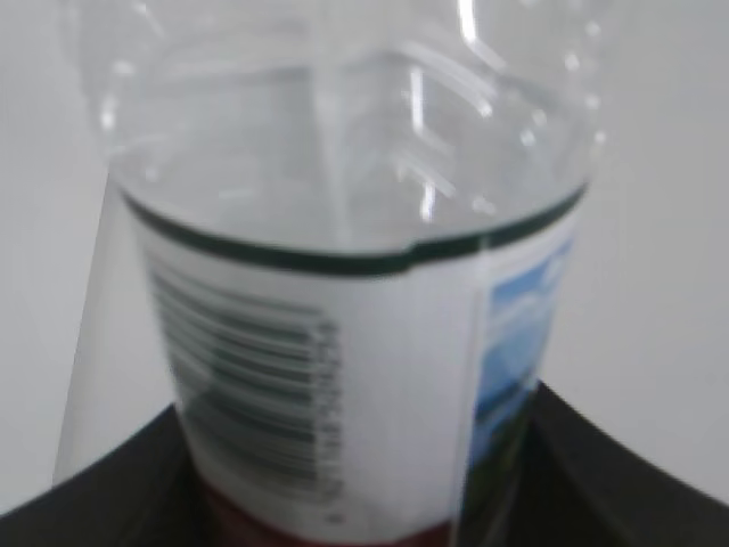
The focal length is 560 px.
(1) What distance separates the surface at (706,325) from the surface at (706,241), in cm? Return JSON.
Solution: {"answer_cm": 4}
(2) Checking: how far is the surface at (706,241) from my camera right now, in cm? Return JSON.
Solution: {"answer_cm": 25}
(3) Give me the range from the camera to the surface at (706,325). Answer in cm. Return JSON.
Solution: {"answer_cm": 25}
